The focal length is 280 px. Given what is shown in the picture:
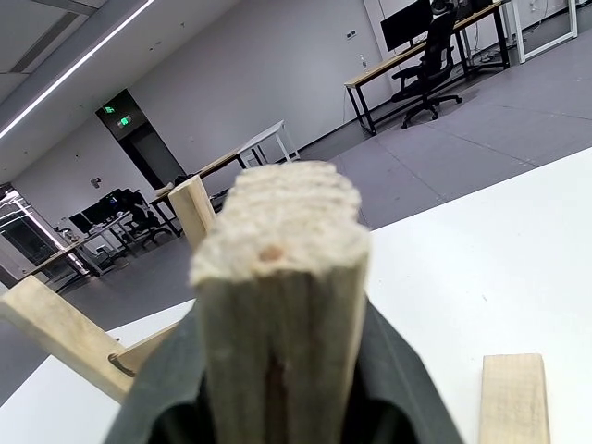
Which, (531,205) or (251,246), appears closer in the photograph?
(251,246)

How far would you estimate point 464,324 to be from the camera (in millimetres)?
262

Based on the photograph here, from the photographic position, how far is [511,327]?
23.7cm

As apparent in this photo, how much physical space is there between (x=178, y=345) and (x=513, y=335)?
0.890ft

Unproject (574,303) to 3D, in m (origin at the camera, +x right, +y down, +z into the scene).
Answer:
(0.233, 0.048, 0.228)

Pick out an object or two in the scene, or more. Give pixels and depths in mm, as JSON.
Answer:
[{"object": "leg", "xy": [278, 277], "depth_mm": 51}]

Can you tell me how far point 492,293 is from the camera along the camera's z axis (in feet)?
0.896

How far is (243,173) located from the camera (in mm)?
83

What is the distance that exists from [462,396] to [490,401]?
0.023 m

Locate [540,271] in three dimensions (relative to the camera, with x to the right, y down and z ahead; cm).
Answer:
(23.7, 2.4, 26.7)

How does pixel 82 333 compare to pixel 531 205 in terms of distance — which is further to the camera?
pixel 531 205

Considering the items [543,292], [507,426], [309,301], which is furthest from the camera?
[543,292]

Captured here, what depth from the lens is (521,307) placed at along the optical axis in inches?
9.78

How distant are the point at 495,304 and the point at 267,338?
287 millimetres

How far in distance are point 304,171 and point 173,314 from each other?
1.870 ft

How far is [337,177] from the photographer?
7.6 centimetres

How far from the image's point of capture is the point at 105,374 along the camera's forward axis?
23.4 centimetres

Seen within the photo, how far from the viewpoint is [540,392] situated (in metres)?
0.182
